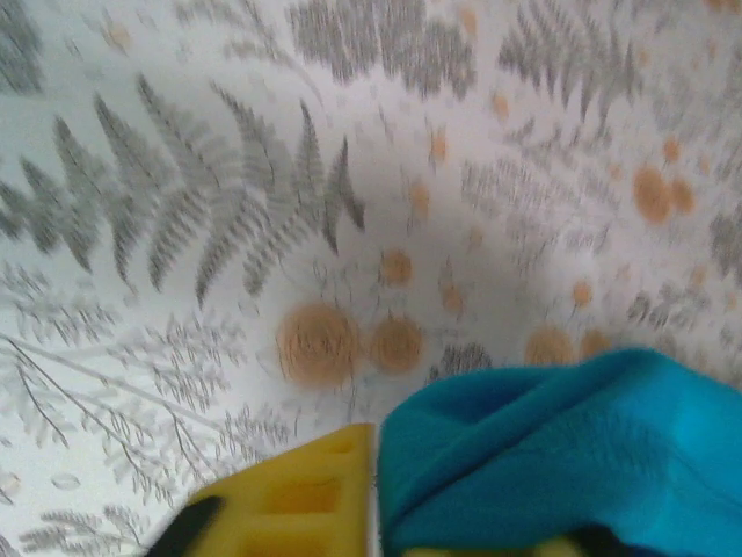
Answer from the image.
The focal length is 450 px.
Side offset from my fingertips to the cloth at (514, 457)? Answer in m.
From here, 0.021 m right.
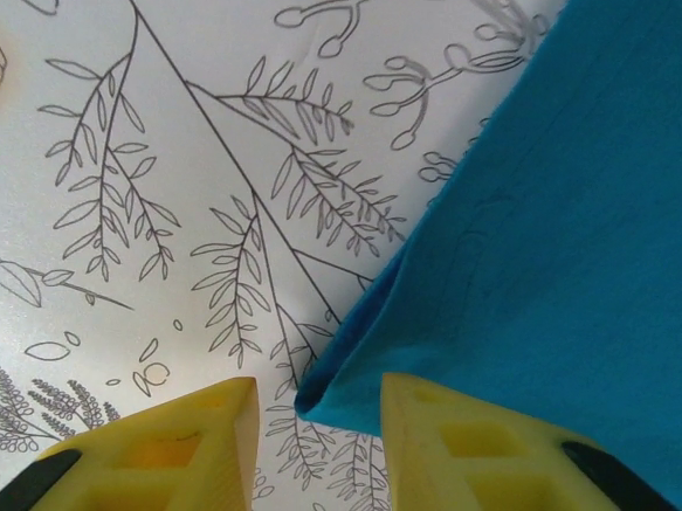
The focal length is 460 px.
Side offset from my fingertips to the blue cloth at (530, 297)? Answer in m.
From here, 0.052 m right.
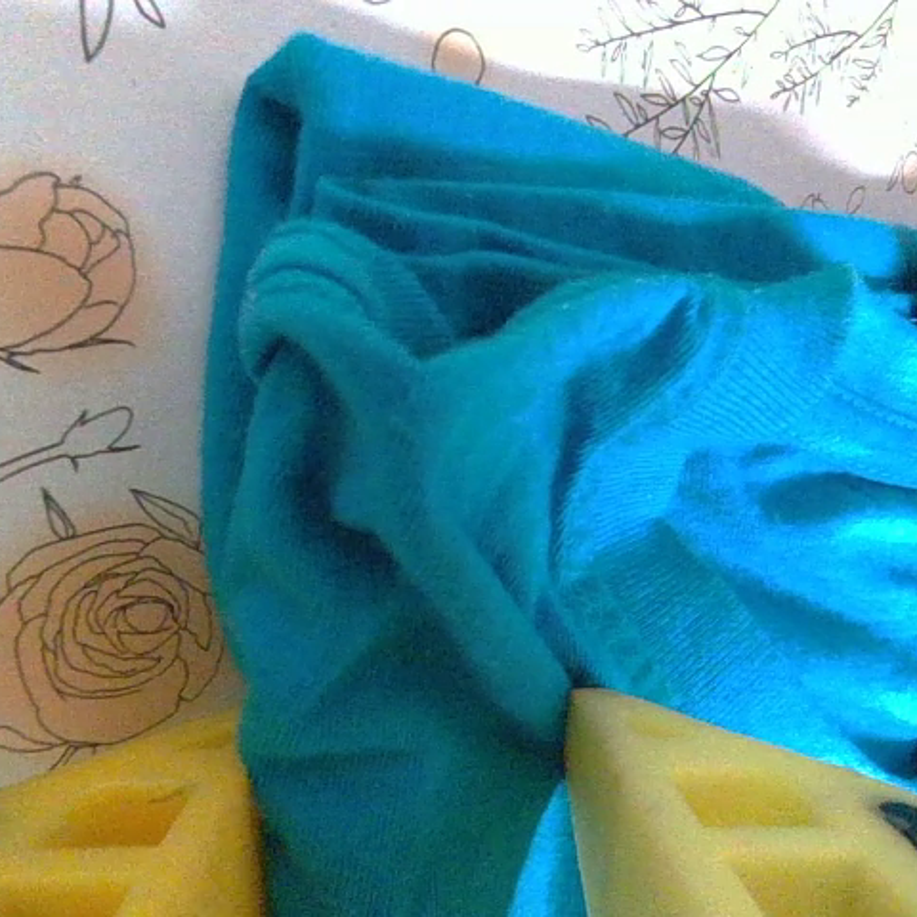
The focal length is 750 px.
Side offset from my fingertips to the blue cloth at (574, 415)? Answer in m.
From here, 0.015 m right.
